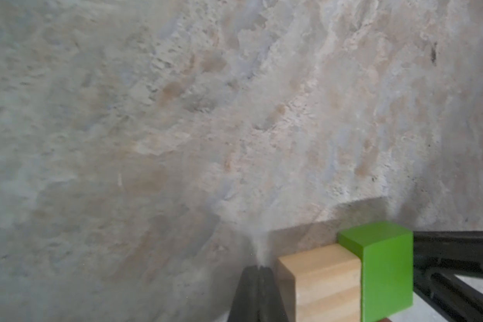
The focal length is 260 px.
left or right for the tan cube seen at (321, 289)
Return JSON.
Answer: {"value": "right"}
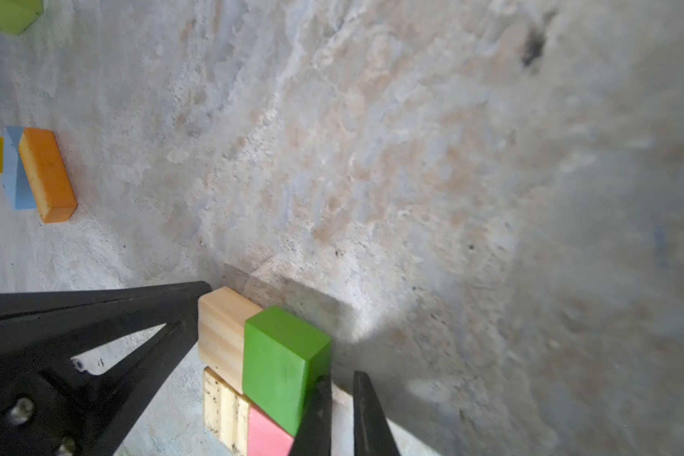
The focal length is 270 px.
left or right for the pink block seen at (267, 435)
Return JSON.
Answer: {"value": "left"}
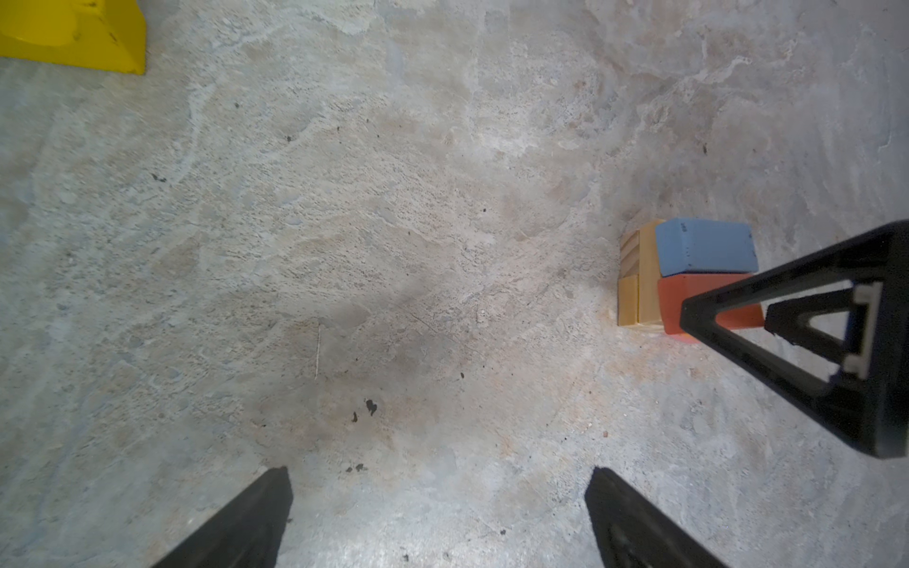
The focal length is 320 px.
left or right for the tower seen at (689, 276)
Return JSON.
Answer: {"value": "right"}
